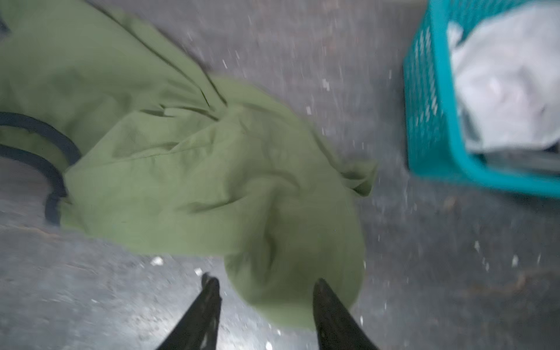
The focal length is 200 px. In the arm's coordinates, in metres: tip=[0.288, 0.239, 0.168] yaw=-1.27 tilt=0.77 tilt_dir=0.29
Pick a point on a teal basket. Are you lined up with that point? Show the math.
Teal basket: at (440, 159)
Where the gripper would land, going straight down: (267, 257)
Gap right in the picture ~ 0.188 m
Gap up in the picture ~ 0.096 m
Picture right, in the arm's axes = (cos(yaw), sin(yaw)) = (cos(-1.27), sin(-1.27)) = (0.296, -0.955)
Picture up, in the arm's axes = (-sin(yaw), cos(yaw)) = (0.955, 0.296)
Move = gap right * picture right + gap up * picture up = 0.188 * (0.296, -0.955) + 0.096 * (0.955, 0.296) = (0.147, -0.151) m
New position = tip + move = (0.288, 0.239) + (0.147, -0.151) = (0.435, 0.088) m
Length of the move = sqrt(0.147**2 + (-0.151)**2) = 0.211 m
Lined up (within 0.02 m)? 0.211 >= 0.02, so no
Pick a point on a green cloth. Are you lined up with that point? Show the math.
Green cloth: at (203, 173)
Where the gripper would land, going straight down: (267, 257)
Gap right in the picture ~ -0.074 m
Gap up in the picture ~ 0.089 m
Picture right, in the arm's axes = (cos(yaw), sin(yaw)) = (cos(-1.27), sin(-1.27)) = (0.296, -0.955)
Picture up, in the arm's axes = (-sin(yaw), cos(yaw)) = (0.955, 0.296)
Move = gap right * picture right + gap up * picture up = -0.074 * (0.296, -0.955) + 0.089 * (0.955, 0.296) = (0.063, 0.097) m
New position = tip + move = (0.288, 0.239) + (0.063, 0.097) = (0.351, 0.336) m
Length of the move = sqrt(0.063**2 + 0.097**2) = 0.116 m
Lined up (within 0.02 m)? 0.116 >= 0.02, so no
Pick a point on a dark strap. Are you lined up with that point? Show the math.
Dark strap: at (51, 136)
Where the gripper would land, going straight down: (267, 257)
Gap right in the picture ~ -0.295 m
Gap up in the picture ~ 0.149 m
Picture right, in the arm's axes = (cos(yaw), sin(yaw)) = (cos(-1.27), sin(-1.27)) = (0.296, -0.955)
Picture up, in the arm's axes = (-sin(yaw), cos(yaw)) = (0.955, 0.296)
Move = gap right * picture right + gap up * picture up = -0.295 * (0.296, -0.955) + 0.149 * (0.955, 0.296) = (0.055, 0.326) m
New position = tip + move = (0.288, 0.239) + (0.055, 0.326) = (0.343, 0.565) m
Length of the move = sqrt(0.055**2 + 0.326**2) = 0.331 m
Lined up (within 0.02 m)? 0.331 >= 0.02, so no
